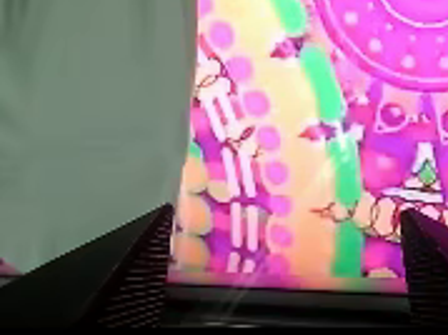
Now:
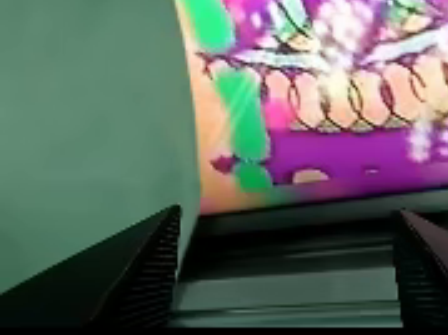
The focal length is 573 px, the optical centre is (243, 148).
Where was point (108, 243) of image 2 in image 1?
on the gripper
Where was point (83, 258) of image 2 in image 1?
on the gripper
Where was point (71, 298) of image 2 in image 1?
on the gripper
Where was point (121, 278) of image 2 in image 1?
on the gripper
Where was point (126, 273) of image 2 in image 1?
on the gripper
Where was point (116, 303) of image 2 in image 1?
on the gripper
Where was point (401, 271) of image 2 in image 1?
on the gripper
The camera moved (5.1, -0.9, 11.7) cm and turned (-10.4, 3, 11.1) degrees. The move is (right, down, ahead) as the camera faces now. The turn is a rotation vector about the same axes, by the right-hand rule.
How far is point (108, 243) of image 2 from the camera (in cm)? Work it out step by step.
Match in image 1: it moves with the camera, so can't triangulate
Depth by eye ≈ 13.5 cm
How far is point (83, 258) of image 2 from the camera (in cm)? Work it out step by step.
Match in image 1: it moves with the camera, so can't triangulate
Depth by eye ≈ 12.4 cm
